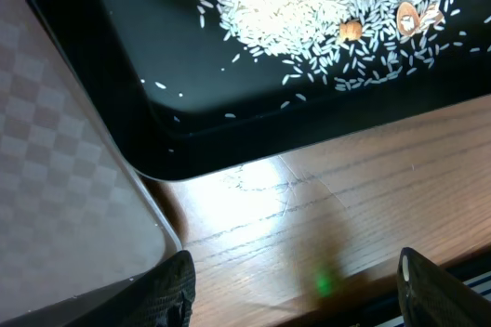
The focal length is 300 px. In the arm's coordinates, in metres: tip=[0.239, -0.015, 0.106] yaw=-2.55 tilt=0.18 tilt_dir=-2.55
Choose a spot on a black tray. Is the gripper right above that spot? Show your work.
Black tray: at (126, 41)
Spot straight below the gripper: (259, 144)
Gap right in the picture ≈ -0.069 m
Gap up in the picture ≈ 0.066 m
Picture right, in the arm's axes = (cos(yaw), sin(yaw)) = (cos(-2.55), sin(-2.55)) = (-0.830, -0.558)
Picture up, in the arm's axes = (-sin(yaw), cos(yaw)) = (0.558, -0.830)
Move = gap right × picture right + gap up × picture up = -0.069 × (-0.830, -0.558) + 0.066 × (0.558, -0.830) = (0.094, -0.016) m
Target = tip + move = (0.239, -0.015) + (0.094, -0.016) = (0.333, -0.031) m
Length of the move = √(0.094² + (-0.016)²) = 0.095 m
Lined up (within 0.02 m)? 0.095 ≥ 0.02, so no
